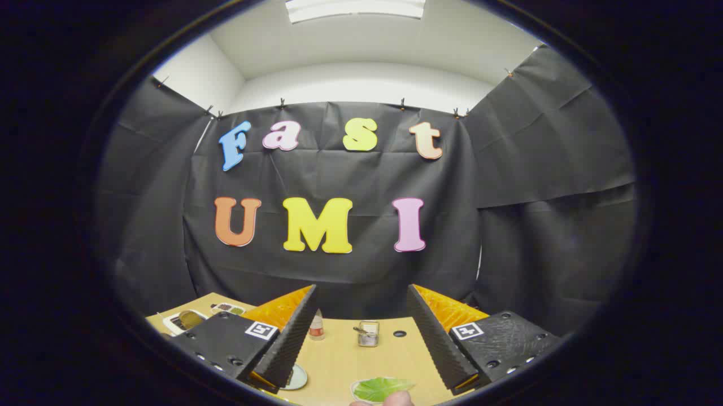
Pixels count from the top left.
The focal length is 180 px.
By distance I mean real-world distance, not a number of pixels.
How far do you reckon the spot at <512, 238> is from the spot at <366, 138>? No need to be exact. Tell me briefly. -> approx 96 centimeters
How far do you reckon the spot at <248, 297> is from the spot at <284, 265>? No need to be exact. Tell me briefly. -> approx 37 centimeters
How far do you reckon the spot at <474, 124> is from the spot at <279, 193>? No need to be exact. Tell me briefly. -> approx 122 centimeters
How far away does the spot at <366, 138> sit from the point where this was shot? No need to be exact. Answer in a sentence. -> Its depth is about 94 centimeters.
I need to know which of the spot at <248, 297> and the spot at <474, 124> is farther from the camera. Tell me briefly. -> The spot at <474, 124>, I'd say.
Depth reading at the spot at <279, 193>? No need to be exact. Tell me briefly. -> Depth: 87 centimeters.
